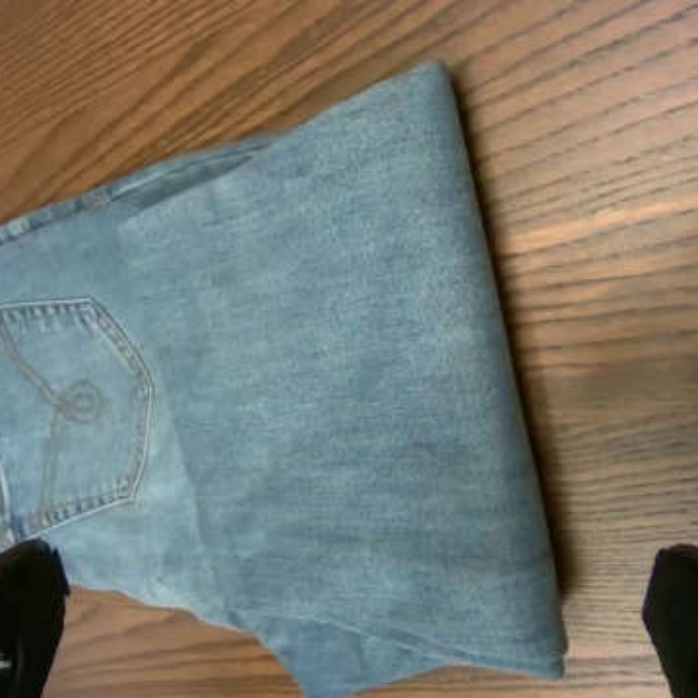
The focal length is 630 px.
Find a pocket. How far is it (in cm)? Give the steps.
Pixel: (57, 377)
Edge pixels: (34, 303), (90, 513)
Size in the image = √((90 - 34)² + (513 - 303)²) = 217 px
Physical size ≈ 12.4 cm
Distance = focal length × physical size / size in the image = 630 × 12.4 / 217 = 36.0 cm
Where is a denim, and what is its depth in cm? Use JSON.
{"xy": [194, 367], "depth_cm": 29.2}
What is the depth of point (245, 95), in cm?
27.8
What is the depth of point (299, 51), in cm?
26.1
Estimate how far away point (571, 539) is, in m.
0.243
